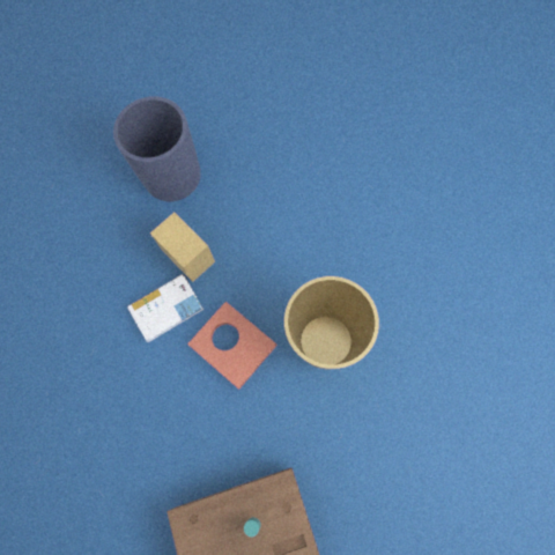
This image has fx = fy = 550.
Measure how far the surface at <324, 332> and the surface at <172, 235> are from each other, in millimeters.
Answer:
178
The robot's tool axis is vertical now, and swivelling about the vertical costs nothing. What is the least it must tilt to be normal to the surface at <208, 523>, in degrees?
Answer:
0
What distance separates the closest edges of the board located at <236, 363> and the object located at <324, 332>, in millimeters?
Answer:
21
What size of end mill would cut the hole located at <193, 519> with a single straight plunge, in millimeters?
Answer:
7
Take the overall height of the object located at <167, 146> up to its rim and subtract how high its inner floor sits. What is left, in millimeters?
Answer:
91
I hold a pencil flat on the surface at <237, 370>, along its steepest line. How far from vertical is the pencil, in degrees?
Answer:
90
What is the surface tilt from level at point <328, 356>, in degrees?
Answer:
0
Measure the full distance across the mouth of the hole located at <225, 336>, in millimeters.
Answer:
28
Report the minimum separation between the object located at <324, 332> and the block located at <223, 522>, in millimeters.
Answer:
91
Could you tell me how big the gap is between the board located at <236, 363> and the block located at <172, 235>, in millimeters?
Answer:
42
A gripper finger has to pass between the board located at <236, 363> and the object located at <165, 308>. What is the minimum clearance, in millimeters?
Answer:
14
